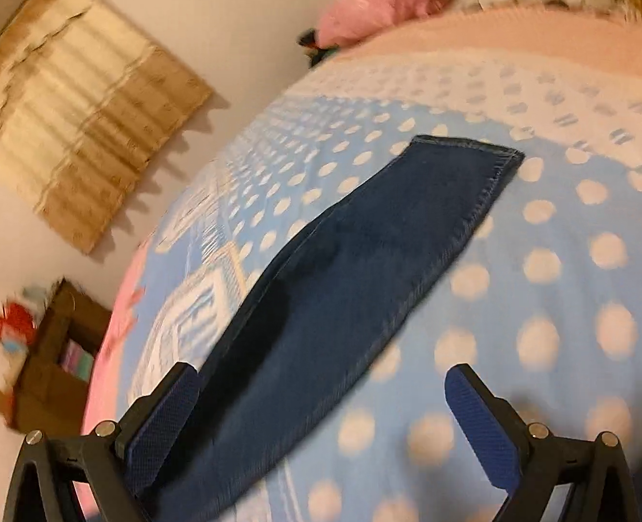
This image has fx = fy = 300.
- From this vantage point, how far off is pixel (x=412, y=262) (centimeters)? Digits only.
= 25.9
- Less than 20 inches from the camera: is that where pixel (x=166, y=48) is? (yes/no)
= No
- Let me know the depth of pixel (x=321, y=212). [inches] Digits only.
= 15.4
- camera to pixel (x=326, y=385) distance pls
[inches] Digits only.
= 9.3
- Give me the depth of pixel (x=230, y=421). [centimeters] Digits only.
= 27.6
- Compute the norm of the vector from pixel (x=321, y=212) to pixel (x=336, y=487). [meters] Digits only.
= 0.317
